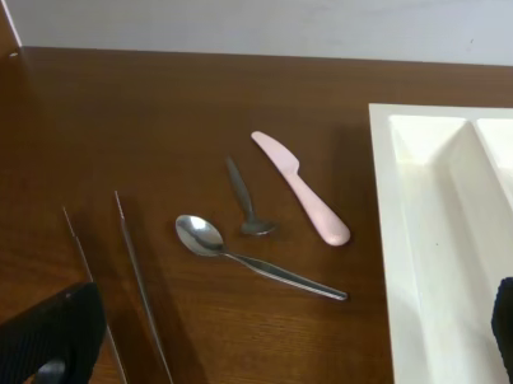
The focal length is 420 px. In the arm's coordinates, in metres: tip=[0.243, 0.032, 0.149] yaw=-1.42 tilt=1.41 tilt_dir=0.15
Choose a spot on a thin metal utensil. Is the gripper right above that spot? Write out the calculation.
Thin metal utensil: pixel (115, 351)
Spot straight below the gripper: below the picture
Offset right in the picture ≈ -0.116 m
Offset up in the picture ≈ 0.077 m
Picture right, in the arm's axes = (cos(yaw), sin(yaw)) = (cos(-1.42), sin(-1.42)) = (0.150, -0.989)
Picture up, in the arm's axes = (-sin(yaw), cos(yaw)) = (0.989, 0.150)
Move = offset right · picture right + offset up · picture up = -0.116 · (0.150, -0.989) + 0.077 · (0.989, 0.150) = (0.059, 0.126) m
Target = tip + move = (0.243, 0.032) + (0.059, 0.126) = (0.302, 0.158) m
Length of the move = √(0.059² + 0.126²) = 0.139 m
Lined up (within 0.02 m)? 0.139 ≥ 0.02, so no
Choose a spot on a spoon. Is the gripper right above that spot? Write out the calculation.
Spoon: pixel (200, 237)
Spot straight below the gripper: below the picture
Offset right in the picture ≈ -0.081 m
Offset up in the picture ≈ 0.171 m
Picture right, in the arm's axes = (cos(yaw), sin(yaw)) = (cos(-1.42), sin(-1.42)) = (0.150, -0.989)
Picture up, in the arm's axes = (-sin(yaw), cos(yaw)) = (0.989, 0.150)
Move = offset right · picture right + offset up · picture up = -0.081 · (0.150, -0.989) + 0.171 · (0.989, 0.150) = (0.157, 0.106) m
Target = tip + move = (0.243, 0.032) + (0.157, 0.106) = (0.400, 0.138) m
Length of the move = √(0.157² + 0.106²) = 0.189 m
Lined up (within 0.02 m)? 0.189 ≥ 0.02, so no
